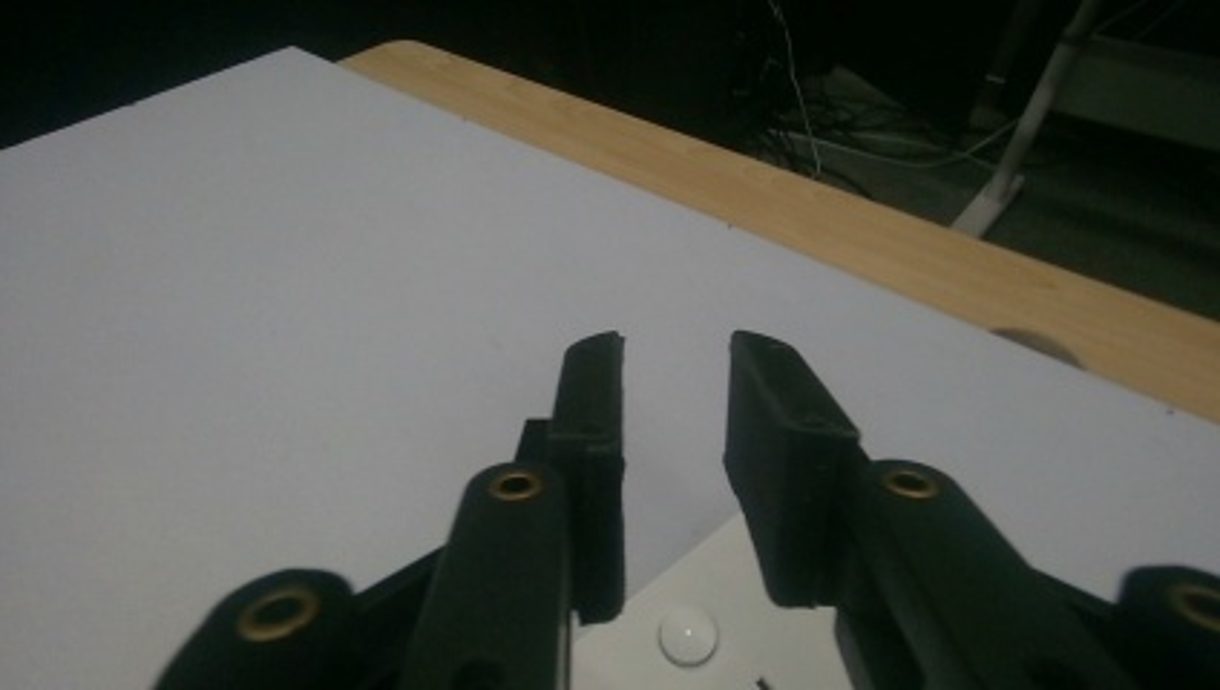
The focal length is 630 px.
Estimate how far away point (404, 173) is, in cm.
35.6
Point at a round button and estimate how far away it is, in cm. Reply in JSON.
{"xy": [689, 636], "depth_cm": 15.1}
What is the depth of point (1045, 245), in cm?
130.0
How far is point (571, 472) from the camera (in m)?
0.07
